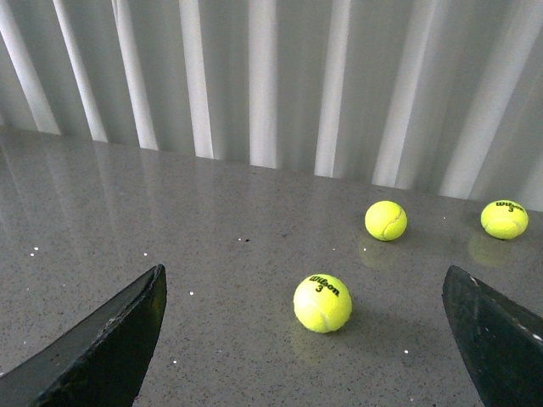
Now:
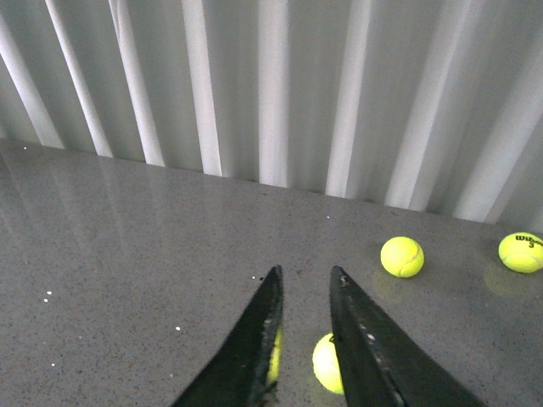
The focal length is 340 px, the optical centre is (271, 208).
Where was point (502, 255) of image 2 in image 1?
[484, 222]
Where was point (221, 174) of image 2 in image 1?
[212, 156]
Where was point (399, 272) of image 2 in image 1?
[382, 233]
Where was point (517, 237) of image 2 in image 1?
[497, 204]
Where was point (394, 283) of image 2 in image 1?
[378, 246]
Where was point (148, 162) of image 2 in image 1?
[141, 146]
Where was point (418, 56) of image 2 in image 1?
[398, 31]
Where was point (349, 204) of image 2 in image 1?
[336, 182]
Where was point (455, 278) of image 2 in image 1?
[438, 243]
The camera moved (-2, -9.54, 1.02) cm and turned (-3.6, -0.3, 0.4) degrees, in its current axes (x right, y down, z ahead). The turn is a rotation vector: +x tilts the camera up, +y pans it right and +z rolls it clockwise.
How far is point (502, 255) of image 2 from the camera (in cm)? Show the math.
Same point in image 1: (484, 222)
Lens distortion: small
With the camera's turn undone = (484, 222) rotated by (3.6, 0.3, -0.4) degrees = (486, 199)
Parallax in y = 199 - 255 = -56 px
Pixels from centre = 199 - 208 = -9 px
Depth = (focal length * move down - pixels from centre * move ahead) / parallax = (340 * (-9.54) - (-9) * 1.02) / (-56) = (-3243.6 - (-9.18)) / (-56) = -3234.42 / (-56) = 57.8 cm
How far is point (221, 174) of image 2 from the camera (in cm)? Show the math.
Same point in image 1: (212, 156)
Lens distortion: small
With the camera's turn undone = (212, 156) rotated by (3.6, 0.3, -0.4) degrees = (213, 134)
Parallax in y = 134 - 174 = -40 px
Pixels from centre = 134 - 208 = -74 px
Depth = (focal length * move down - pixels from centre * move ahead) / parallax = (340 * (-9.54) - (-74) * 1.02) / (-40) = (-3243.6 - (-75.48)) / (-40) = -3168.12 / (-40) = 79.2 cm
